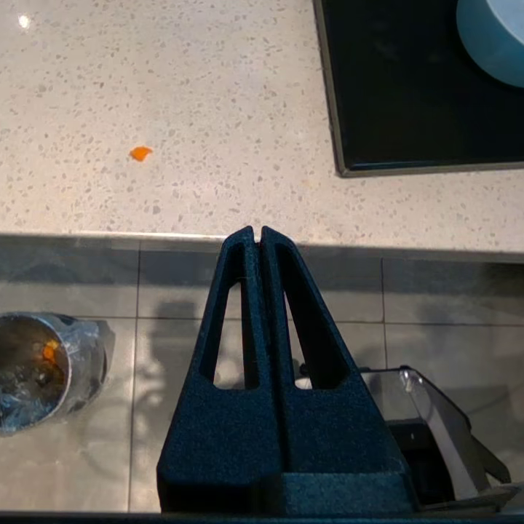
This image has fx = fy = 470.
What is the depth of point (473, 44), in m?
0.32
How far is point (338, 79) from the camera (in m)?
0.31
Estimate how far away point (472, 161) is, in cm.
31.1
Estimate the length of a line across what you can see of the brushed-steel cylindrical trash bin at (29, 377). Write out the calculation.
Actual size ≈ 18.7 cm
Edges: (8, 313), (44, 419)
Size in pixels = √((44 - 8)² + (419 - 313)²) = 112 px
